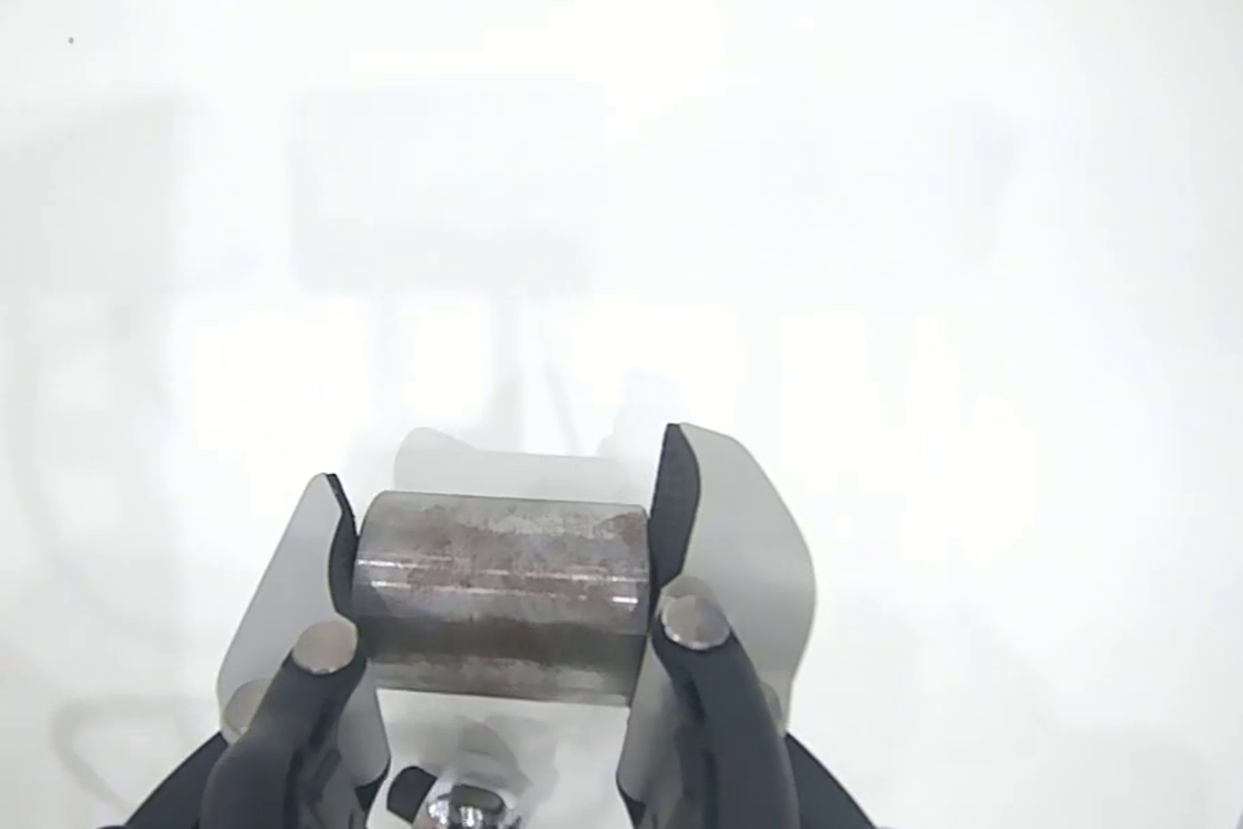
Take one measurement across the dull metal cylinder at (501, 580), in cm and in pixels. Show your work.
True span ~ 3.3 cm
Edges: (494, 694), (507, 498)
Apparent span = sqrt((507 - 494)**2 + (694 - 498)**2) = 196 px
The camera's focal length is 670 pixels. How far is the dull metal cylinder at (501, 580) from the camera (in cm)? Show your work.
Depth = focal length * true span / apparent span = 670 * 3.3 / 196 = 11.3 cm
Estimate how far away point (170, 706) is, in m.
0.17
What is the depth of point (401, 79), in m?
0.13
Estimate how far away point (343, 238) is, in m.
0.14
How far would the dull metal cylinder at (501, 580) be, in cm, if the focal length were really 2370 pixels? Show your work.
Depth = focal length * true span / apparent span = 2370 * 3.3 / 196 = 39.9 cm
